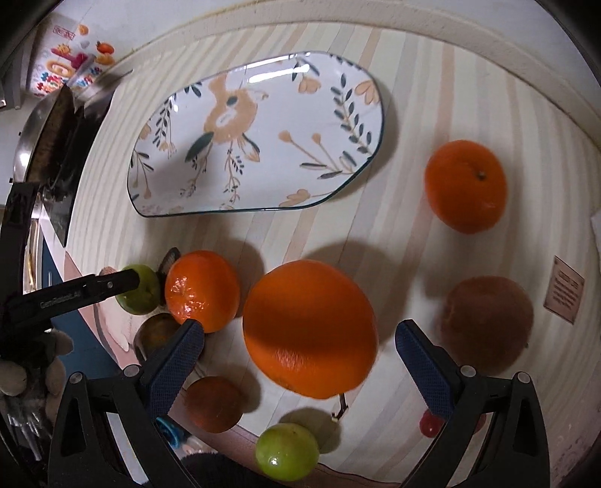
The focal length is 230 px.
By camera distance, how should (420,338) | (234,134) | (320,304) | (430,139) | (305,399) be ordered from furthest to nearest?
(234,134)
(305,399)
(430,139)
(320,304)
(420,338)

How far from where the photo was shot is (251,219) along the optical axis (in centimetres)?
18.1

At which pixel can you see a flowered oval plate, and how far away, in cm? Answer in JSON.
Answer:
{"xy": [263, 139], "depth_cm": 17.5}

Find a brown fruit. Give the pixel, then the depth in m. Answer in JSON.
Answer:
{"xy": [486, 323], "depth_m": 0.092}

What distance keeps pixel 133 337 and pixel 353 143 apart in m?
0.32

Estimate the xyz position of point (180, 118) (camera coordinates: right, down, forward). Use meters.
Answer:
(-0.134, -0.154, 0.204)

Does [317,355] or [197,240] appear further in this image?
[197,240]

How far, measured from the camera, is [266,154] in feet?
0.57

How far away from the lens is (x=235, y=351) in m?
0.18

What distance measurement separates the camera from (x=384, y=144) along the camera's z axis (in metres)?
0.15

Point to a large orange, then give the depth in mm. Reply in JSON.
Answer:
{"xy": [309, 330], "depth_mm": 103}

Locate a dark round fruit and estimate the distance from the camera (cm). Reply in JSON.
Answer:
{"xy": [214, 403], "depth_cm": 15.1}

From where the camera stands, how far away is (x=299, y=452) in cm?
13.0

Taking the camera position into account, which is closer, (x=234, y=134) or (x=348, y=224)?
(x=348, y=224)

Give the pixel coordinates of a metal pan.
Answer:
(41, 131)

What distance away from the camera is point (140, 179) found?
208 mm

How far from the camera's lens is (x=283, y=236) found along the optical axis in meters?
0.17

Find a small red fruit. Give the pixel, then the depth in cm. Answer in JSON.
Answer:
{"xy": [429, 422], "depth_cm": 12.4}

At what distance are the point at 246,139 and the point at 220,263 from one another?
10.8 cm

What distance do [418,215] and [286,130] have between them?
121mm

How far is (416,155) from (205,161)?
0.591 ft

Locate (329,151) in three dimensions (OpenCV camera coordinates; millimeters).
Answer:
(22, -75, 155)

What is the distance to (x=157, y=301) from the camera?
0.638 ft
